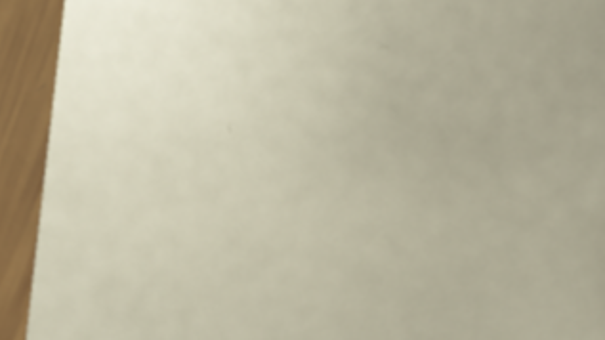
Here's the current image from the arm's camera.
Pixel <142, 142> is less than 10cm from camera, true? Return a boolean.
false
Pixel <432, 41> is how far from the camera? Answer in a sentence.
The estimated depth of pixel <432, 41> from the camera is 14.7cm.
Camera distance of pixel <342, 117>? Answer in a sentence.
Measured from the camera, pixel <342, 117> is 15.3cm away.
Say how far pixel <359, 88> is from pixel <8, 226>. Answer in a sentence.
Pixel <359, 88> and pixel <8, 226> are 6.9cm apart.
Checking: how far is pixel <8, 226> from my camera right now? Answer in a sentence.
The image puts pixel <8, 226> at a depth of 16.3cm.
